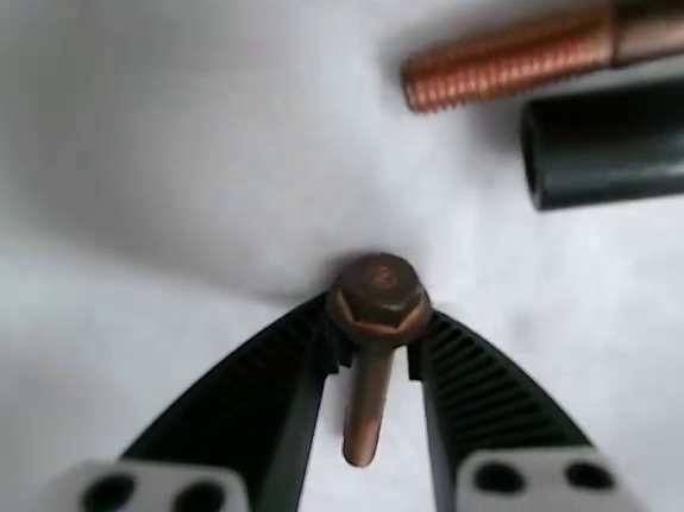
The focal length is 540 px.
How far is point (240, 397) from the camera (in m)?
0.095
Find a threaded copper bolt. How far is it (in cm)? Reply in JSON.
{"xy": [512, 61], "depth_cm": 8.2}
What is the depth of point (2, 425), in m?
0.155
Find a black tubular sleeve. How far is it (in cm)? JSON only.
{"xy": [642, 138], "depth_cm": 8.1}
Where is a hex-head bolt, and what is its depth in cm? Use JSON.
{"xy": [378, 296], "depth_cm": 10.8}
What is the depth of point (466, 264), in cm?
11.7
